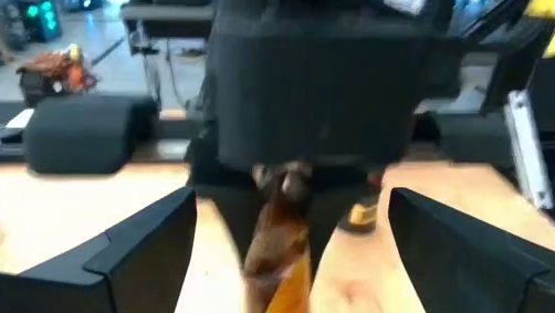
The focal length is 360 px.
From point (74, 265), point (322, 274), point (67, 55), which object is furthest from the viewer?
point (67, 55)

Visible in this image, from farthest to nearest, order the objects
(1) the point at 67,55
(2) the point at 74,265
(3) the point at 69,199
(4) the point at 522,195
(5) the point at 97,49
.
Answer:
(5) the point at 97,49 > (1) the point at 67,55 > (4) the point at 522,195 > (3) the point at 69,199 > (2) the point at 74,265

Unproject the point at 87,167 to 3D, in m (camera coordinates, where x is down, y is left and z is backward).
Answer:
(0.004, 0.065, -0.120)

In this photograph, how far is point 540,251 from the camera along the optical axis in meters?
0.07

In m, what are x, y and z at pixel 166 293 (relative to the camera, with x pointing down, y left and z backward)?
(0.032, 0.026, -0.082)

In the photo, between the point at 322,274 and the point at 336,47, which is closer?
the point at 336,47

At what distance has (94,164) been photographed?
12.0 centimetres

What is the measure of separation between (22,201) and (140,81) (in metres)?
2.81

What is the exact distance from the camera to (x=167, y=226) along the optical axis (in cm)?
8.0

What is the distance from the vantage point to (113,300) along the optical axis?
2.29 inches

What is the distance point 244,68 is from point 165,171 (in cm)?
42.5

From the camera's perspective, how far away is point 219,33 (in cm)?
7.7

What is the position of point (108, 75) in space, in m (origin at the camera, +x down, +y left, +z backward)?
(-0.721, 1.508, -3.097)

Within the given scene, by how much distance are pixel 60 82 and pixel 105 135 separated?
2.53 metres

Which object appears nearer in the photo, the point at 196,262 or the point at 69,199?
the point at 196,262

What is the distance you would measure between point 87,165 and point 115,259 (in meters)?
0.07

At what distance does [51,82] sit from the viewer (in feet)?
7.03

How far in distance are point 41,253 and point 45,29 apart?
15.885 feet

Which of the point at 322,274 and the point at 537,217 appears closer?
the point at 322,274

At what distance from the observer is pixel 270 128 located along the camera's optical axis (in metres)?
0.08

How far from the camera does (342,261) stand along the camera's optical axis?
0.35 metres

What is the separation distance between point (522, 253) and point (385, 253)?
1.035ft

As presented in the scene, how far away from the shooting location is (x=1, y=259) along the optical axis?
33.3 cm
